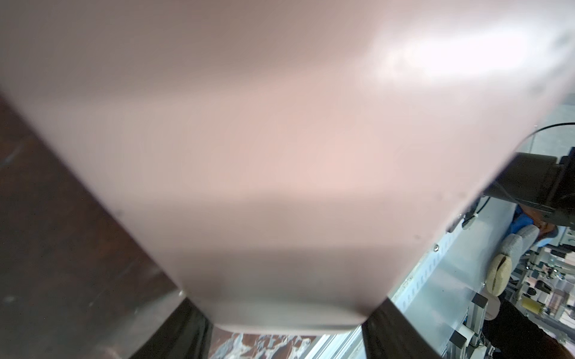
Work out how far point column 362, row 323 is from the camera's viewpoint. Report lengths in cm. 8.0 cm
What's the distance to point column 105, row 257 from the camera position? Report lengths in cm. 8.2 cm
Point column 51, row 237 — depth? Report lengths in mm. 72 mm
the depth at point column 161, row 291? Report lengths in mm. 98 mm
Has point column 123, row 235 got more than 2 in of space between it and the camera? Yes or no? yes
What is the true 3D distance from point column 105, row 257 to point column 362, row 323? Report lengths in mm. 107 mm
